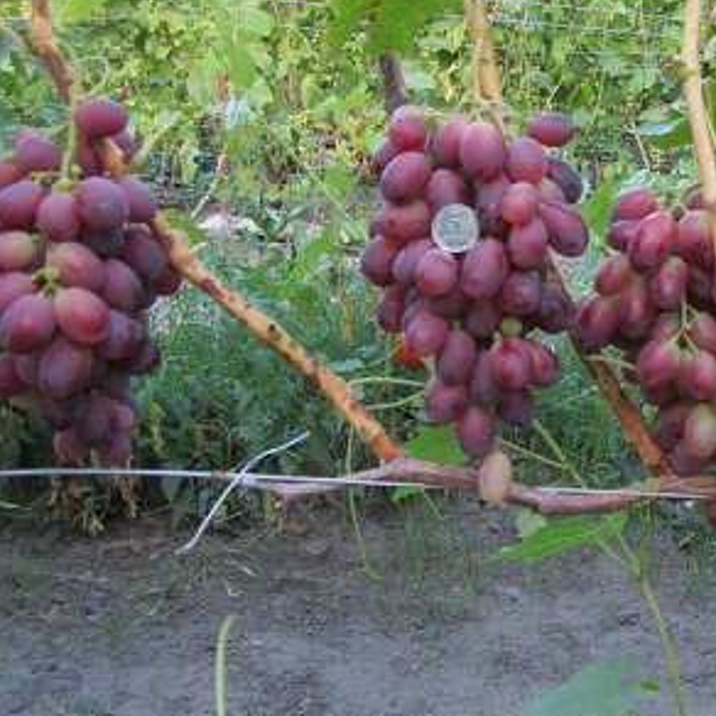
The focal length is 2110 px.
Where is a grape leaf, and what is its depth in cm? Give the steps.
Position in the image: (562, 538)
Edges: (494, 557), (626, 516)
Apparent size = sqrt((626 - 494)**2 + (557 - 516)**2) = 138 px
Real size ~ 8.9 cm
Distance from the camera = focal length * real size / apparent size = 2110 * 8.9 / 138 = 136.1 cm
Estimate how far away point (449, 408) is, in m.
1.121
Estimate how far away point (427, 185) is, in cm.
110.0
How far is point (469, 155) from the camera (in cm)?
108.7
